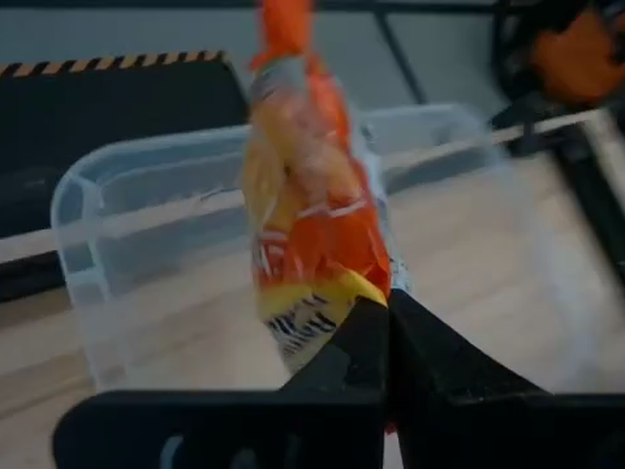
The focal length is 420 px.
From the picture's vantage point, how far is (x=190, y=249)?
31.2 cm

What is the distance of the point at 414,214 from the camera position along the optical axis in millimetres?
402

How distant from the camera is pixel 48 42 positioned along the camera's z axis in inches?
48.28

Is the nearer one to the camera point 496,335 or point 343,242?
point 343,242

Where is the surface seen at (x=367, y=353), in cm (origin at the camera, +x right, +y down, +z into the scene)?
(0.9, 2.0, 6.9)

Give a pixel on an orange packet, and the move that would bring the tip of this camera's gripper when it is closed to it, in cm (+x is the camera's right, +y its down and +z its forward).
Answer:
(307, 196), offset (-2.1, -3.1, 0.7)

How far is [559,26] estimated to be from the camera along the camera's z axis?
5.827 feet

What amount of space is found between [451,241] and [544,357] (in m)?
0.16

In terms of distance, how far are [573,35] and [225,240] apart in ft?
6.71

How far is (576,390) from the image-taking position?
41.3cm

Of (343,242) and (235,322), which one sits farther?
(235,322)

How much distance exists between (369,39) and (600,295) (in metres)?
1.48

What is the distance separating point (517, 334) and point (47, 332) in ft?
1.29

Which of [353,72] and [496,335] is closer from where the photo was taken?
[496,335]

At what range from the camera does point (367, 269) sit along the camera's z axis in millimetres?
105

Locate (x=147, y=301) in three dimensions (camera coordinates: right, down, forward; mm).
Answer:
(-109, 45, 291)

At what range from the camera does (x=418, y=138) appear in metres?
0.42

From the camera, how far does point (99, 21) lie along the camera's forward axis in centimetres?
130.5
